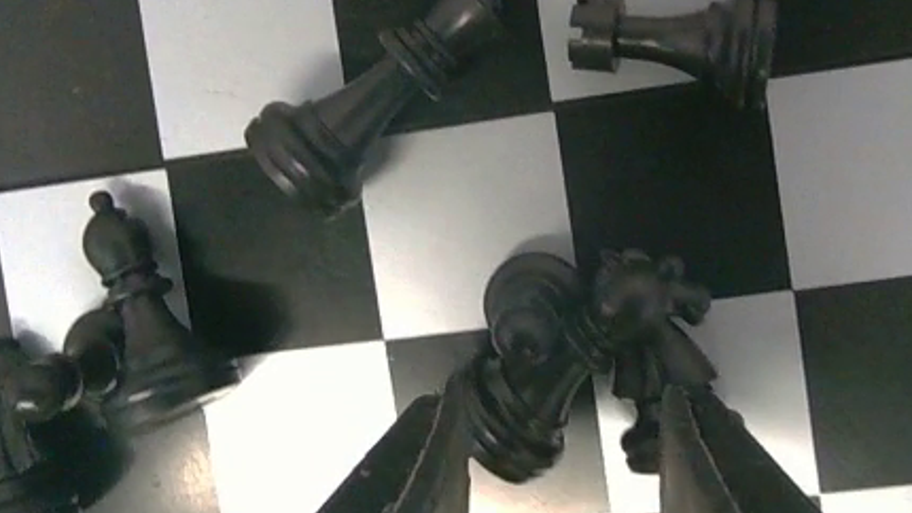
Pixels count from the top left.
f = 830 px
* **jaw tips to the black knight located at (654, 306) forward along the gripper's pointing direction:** 1.9cm
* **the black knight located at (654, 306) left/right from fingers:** 1.2cm right
